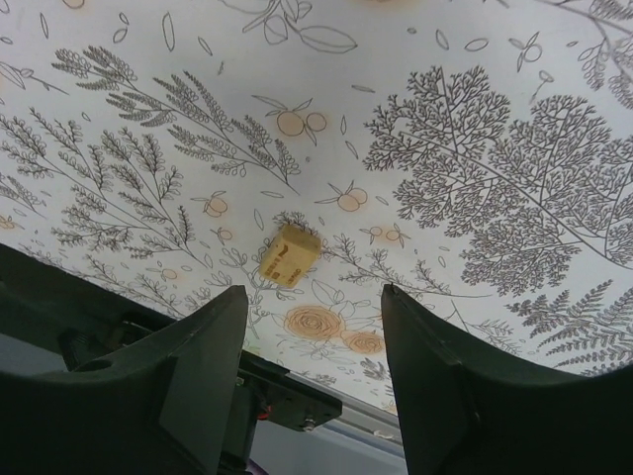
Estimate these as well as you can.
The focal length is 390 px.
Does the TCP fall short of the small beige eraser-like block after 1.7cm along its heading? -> Yes.
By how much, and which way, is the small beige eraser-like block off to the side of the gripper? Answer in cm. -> 1.1 left
